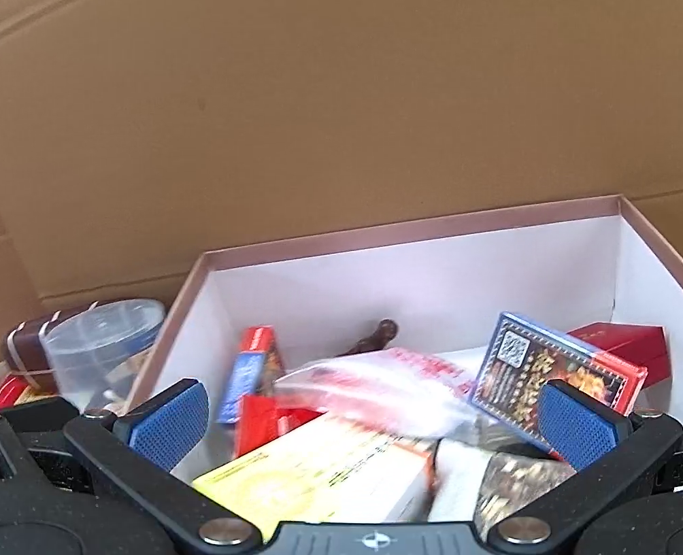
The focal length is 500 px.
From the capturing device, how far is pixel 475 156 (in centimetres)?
31.4

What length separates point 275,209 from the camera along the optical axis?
0.34 metres

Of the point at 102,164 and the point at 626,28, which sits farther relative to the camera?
the point at 102,164

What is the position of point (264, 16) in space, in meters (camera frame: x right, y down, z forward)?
(-0.048, -0.154, 0.272)

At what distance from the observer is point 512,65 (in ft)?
0.92

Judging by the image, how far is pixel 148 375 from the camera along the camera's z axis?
0.26 metres

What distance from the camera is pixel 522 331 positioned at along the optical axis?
0.27m

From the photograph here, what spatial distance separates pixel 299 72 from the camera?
0.29 meters

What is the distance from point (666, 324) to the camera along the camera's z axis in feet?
0.87

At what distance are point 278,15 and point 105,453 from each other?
270 millimetres

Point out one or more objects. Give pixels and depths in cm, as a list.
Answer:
- yellow-green packet (322,474): 23.8 cm

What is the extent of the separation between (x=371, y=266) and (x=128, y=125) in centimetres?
19.6

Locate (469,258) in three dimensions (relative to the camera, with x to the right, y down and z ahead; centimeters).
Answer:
(8.9, -1.3, 34.8)

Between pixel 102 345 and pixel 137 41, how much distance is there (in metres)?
0.19

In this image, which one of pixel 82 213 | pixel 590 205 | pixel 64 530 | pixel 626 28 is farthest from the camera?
pixel 82 213

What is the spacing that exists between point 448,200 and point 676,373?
187 millimetres

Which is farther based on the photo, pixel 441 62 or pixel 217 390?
pixel 217 390

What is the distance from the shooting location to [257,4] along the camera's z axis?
0.27 m
